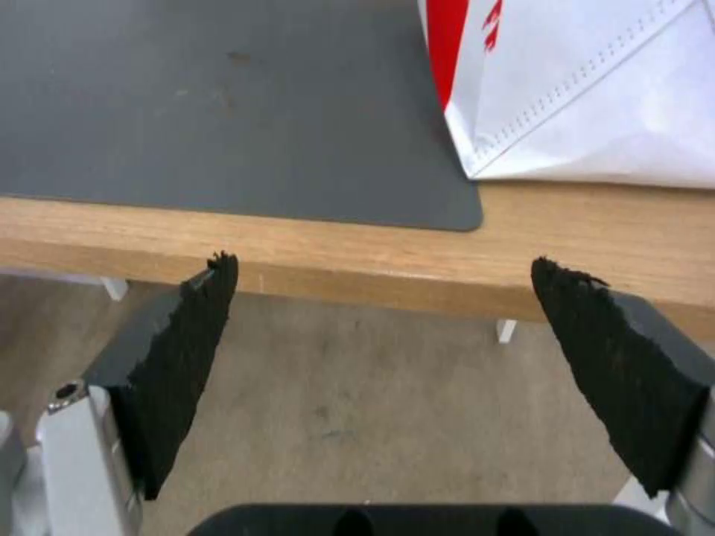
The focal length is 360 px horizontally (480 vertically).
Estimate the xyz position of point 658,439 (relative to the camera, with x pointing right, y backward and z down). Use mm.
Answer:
(68, -81, 29)

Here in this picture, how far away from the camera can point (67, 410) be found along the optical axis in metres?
0.069

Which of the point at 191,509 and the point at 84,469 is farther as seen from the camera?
the point at 191,509

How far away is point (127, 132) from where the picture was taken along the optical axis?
311 mm

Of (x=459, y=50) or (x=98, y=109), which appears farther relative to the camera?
(x=98, y=109)

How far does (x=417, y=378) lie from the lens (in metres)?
1.137

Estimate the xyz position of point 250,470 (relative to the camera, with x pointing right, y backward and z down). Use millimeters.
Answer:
(-298, -984, 413)

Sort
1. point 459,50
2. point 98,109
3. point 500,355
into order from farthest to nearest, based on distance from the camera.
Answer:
1. point 500,355
2. point 98,109
3. point 459,50

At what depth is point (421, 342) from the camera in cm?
119.8

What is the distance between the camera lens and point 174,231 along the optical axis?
0.253 metres

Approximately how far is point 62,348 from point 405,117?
1.339m

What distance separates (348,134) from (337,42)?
0.132m

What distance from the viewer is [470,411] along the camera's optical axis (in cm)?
109.1

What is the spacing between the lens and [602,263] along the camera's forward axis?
0.724ft

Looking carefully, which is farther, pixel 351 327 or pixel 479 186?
pixel 351 327

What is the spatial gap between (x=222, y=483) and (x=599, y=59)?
41.37 inches

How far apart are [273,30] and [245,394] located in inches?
34.73

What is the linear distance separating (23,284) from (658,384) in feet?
5.736

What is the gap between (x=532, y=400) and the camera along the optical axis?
3.649 feet

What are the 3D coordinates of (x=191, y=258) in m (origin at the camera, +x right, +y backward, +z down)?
(-0.113, -0.243, -0.005)

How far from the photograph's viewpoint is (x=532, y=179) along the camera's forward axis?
25.9cm

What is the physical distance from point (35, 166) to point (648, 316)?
402 millimetres

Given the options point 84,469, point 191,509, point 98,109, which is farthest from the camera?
point 191,509
